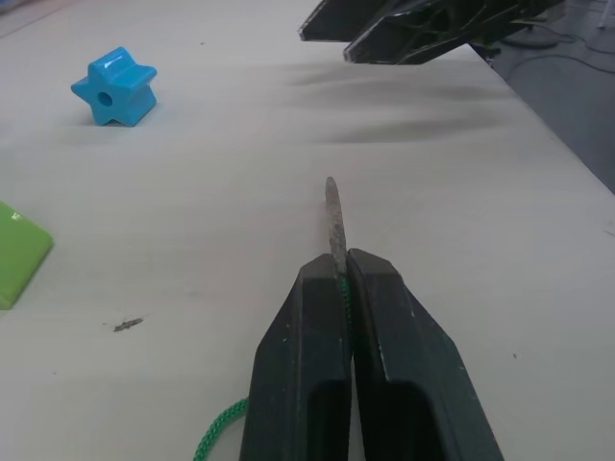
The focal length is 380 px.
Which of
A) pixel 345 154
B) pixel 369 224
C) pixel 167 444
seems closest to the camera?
pixel 167 444

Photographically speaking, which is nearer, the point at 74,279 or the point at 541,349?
the point at 541,349

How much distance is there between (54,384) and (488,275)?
122 mm

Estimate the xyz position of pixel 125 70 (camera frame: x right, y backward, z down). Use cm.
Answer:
(-9.3, -19.3, -8.2)

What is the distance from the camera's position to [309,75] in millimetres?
240

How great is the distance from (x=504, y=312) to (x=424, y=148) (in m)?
0.09

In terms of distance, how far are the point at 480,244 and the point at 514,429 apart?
5.9cm

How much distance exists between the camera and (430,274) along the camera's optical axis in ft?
0.38

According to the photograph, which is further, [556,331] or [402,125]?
[402,125]

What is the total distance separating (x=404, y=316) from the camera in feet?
0.23

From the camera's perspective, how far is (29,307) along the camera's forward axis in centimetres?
11.2

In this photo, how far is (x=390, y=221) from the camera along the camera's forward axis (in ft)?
0.43

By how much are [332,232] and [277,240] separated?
0.77 inches

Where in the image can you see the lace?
(335, 226)

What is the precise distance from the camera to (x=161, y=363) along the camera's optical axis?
97mm

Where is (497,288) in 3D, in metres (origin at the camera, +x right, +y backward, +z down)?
(0.056, -0.110, 0.017)

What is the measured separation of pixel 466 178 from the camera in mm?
151

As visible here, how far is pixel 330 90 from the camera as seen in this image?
0.22 metres
